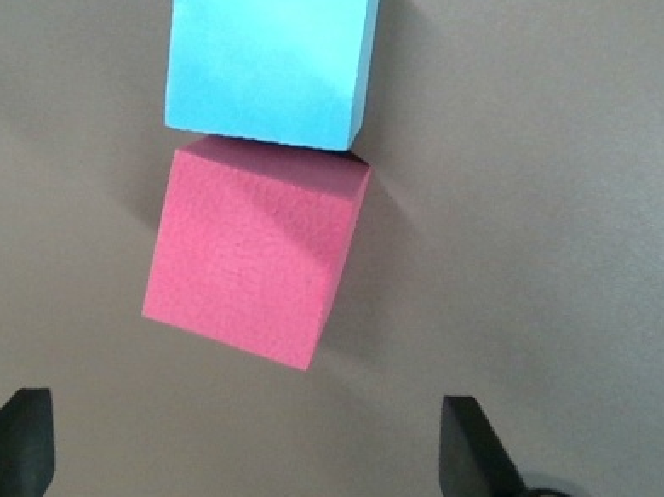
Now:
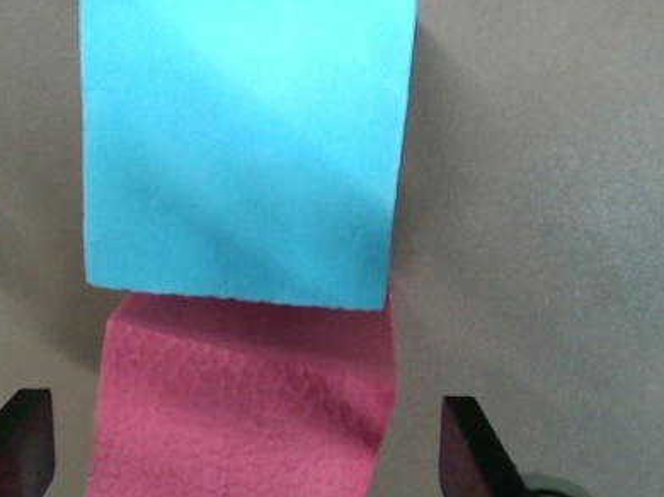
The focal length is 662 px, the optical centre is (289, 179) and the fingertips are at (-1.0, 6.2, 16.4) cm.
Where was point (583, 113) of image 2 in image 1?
[514, 55]
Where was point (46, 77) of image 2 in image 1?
[145, 15]
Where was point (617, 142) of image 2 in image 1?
[538, 77]
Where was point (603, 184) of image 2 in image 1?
[528, 108]
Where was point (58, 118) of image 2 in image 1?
[150, 43]
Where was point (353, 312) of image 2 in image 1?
[329, 154]
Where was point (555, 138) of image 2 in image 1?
[493, 72]
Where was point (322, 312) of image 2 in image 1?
[309, 153]
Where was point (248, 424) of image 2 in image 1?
[257, 225]
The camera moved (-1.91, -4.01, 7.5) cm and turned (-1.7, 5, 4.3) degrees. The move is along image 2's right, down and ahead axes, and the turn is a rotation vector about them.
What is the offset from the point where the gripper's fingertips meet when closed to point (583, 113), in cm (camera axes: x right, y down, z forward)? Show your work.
Same point in image 1: (514, 55)
Lens distortion: small
Without the rotation = (514, 55) rotated by (1.7, -5, -4.3) degrees = (442, 24)
Disparity in x = 442 - 583 = -141 px
Pixels from centre = 442 - 289 = 153 px
Depth = (focal length * move right - pixels from centre * move ahead) / disparity = (662 * (-1.91) - 153 * 7.5) / (-141) = (-1264.42 - 1147.5) / (-141) = -2411.92 / (-141) = 17.1 cm
Right of the camera = (x - centre x) * depth / focal length = (583 - 289) * 17.1 / 662 = 7.6 cm
Down from the camera = (y - centre y) * depth / focal length = (113 - 179) * 17.1 / 662 = -1.7 cm
From the fingertips = (right, down, depth) - fingertips = (7.6, -1.7, 17.1) - (-1.0, 6.2, 16.4) = (8.6, -7.9, 0.7) cm
Would the fingertips close on that exact spot? no
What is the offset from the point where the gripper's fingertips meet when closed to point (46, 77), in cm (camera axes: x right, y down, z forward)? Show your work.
Same point in image 1: (145, 15)
Lens distortion: small
Without the rotation = (145, 15) rotated by (1.7, -5, -4.3) degrees = (69, 4)
Disparity in y = 4 - 77 = -73 px
Pixels from centre = 4 - 179 = -175 px
Depth = (focal length * move down - pixels from centre * move ahead) / disparity = (662 * (-4.01) - (-175) * 7.5) / (-73) = (-2654.62 - (-1312.5)) / (-73) = -1342.12 / (-73) = 18.4 cm
Right of the camera = (x - centre x) * depth / focal length = (46 - 289) * 18.4 / 662 = -6.8 cm
Down from the camera = (y - centre y) * depth / focal length = (77 - 179) * 18.4 / 662 = -2.8 cm
From the fingertips = (right, down, depth) - fingertips = (-6.8, -2.8, 18.4) - (-1.0, 6.2, 16.4) = (-5.8, -9.0, 2.0) cm
Would the fingertips close on that exact spot? no
